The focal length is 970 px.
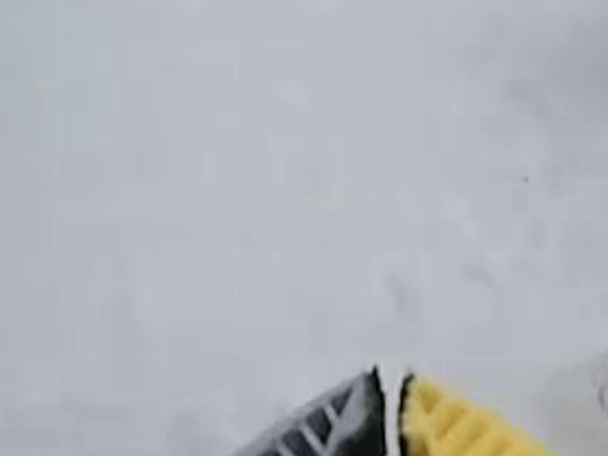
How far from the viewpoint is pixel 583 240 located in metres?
0.213

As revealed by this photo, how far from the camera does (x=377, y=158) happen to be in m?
0.259

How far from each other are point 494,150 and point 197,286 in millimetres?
86

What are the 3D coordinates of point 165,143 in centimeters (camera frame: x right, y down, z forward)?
(-4.1, -2.5, 30.2)

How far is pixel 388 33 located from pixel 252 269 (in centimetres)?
8.2

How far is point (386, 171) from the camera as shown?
10.02 inches

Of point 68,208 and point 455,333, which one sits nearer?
point 455,333

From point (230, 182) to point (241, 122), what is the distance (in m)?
0.022

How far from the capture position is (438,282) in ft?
0.743

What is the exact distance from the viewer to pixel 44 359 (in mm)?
274

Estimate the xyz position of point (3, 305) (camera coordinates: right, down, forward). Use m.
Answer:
(-0.084, 0.022, 0.293)

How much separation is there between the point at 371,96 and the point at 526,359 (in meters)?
0.099

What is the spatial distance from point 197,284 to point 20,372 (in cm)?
5.4

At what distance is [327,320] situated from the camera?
236 mm

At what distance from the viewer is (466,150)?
0.245m

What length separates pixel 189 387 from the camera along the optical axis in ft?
0.803

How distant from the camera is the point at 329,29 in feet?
0.976

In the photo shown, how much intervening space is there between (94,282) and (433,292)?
0.344ft

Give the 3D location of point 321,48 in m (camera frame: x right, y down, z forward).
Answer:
(0.005, -0.054, 0.294)
